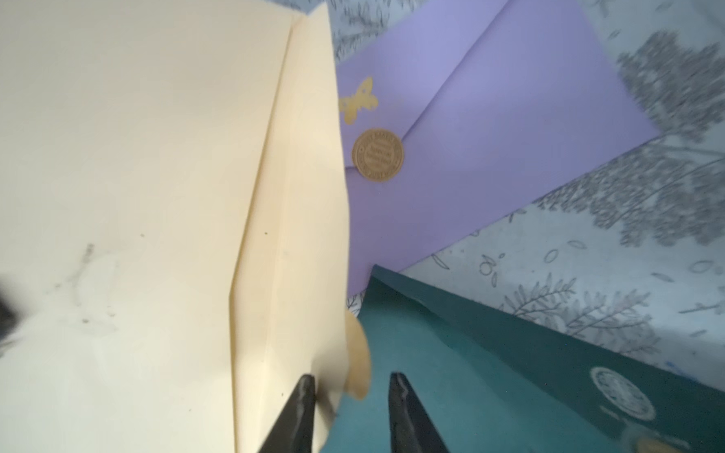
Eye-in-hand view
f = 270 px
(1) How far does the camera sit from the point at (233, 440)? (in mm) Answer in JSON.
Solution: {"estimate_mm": 122}
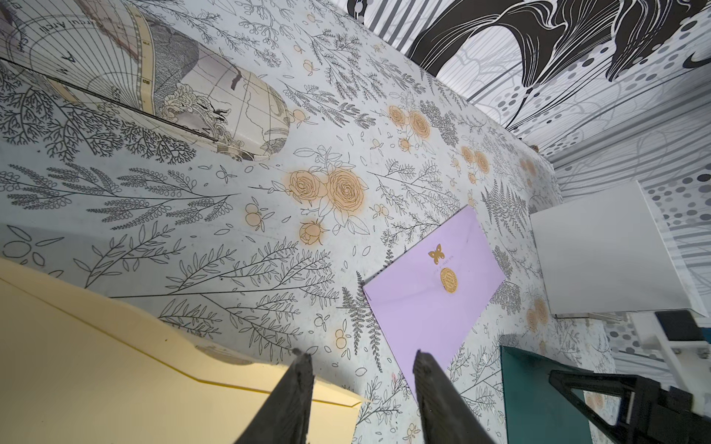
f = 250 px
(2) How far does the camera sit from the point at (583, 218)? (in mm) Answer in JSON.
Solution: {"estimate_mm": 402}
